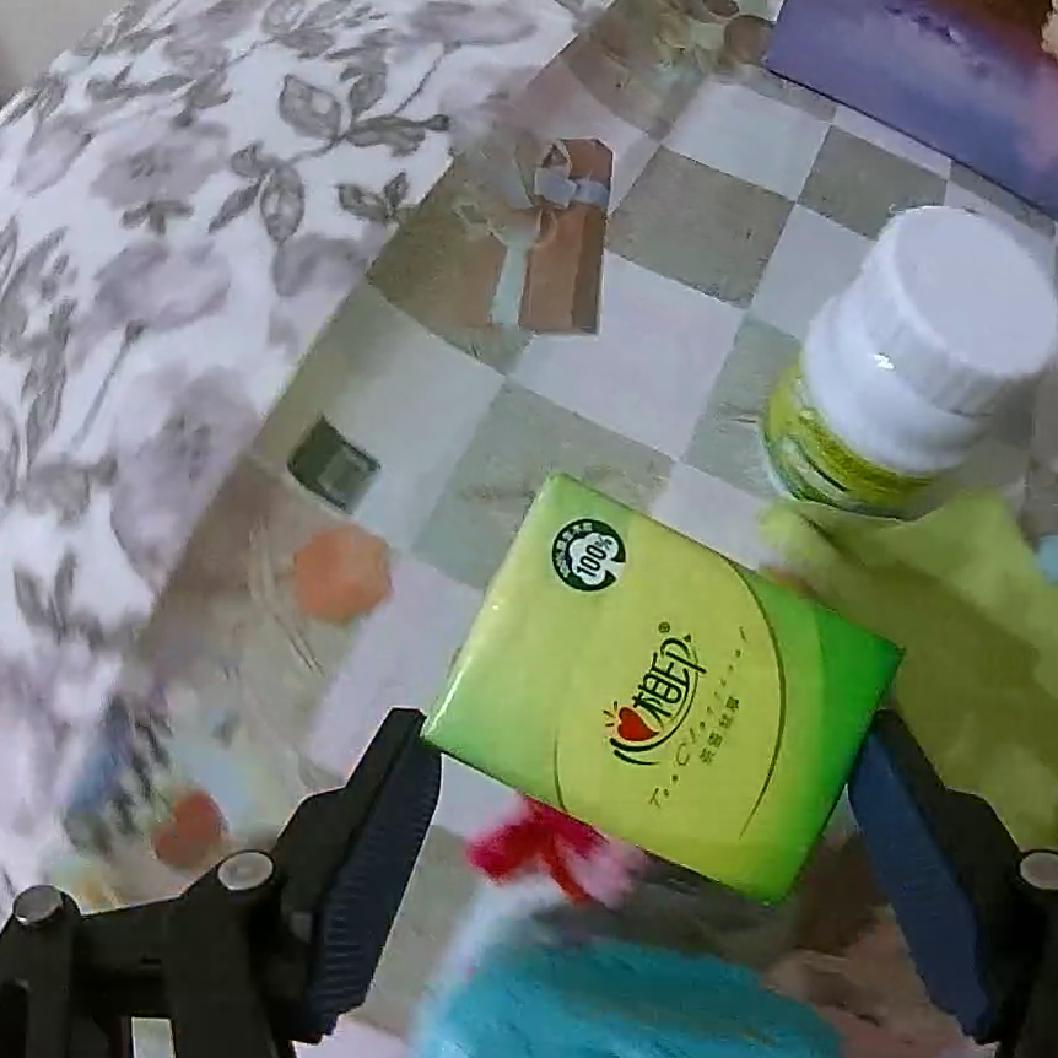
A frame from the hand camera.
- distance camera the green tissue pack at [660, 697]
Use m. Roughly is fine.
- 0.11 meters
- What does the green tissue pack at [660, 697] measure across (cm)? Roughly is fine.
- 6 centimeters
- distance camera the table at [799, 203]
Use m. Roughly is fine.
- 0.29 meters
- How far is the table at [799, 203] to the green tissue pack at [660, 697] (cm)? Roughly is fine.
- 25 centimeters
